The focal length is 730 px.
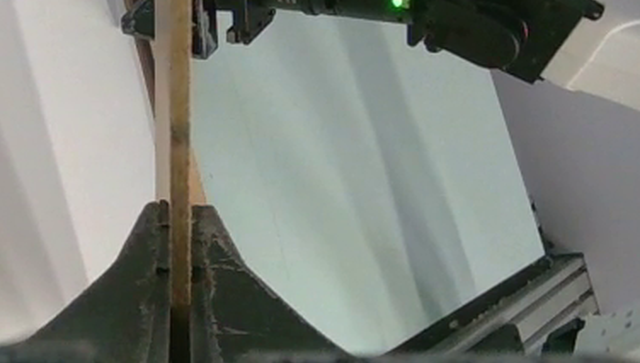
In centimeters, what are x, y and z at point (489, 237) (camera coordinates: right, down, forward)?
(18.1, 6.0, 86.1)

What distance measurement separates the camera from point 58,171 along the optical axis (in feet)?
1.54

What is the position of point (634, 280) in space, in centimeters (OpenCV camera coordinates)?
(37.6, 11.8, 98.3)

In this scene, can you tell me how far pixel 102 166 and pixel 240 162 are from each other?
13.4cm

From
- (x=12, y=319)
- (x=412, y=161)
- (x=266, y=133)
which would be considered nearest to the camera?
(x=12, y=319)

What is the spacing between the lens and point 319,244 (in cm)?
65.3

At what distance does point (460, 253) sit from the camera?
814 mm

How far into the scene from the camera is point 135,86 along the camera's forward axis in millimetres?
530

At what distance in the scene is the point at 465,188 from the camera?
2.771 ft

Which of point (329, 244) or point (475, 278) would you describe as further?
point (475, 278)

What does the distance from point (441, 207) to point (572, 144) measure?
27.0 cm

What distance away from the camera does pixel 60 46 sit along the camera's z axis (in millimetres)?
486

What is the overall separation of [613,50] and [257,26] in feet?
0.70

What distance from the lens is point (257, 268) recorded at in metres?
0.59

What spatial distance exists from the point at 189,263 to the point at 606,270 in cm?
97.2

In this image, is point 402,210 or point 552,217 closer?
point 402,210

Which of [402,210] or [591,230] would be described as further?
[591,230]

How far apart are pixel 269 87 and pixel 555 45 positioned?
0.28m

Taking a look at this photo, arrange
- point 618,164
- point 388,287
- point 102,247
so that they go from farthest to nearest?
point 618,164 > point 388,287 > point 102,247

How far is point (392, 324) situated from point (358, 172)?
143 mm

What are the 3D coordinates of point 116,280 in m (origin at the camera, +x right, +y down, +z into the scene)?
(-0.028, 0.014, 0.098)

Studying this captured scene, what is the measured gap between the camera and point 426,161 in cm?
80.0

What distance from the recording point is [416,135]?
795 millimetres
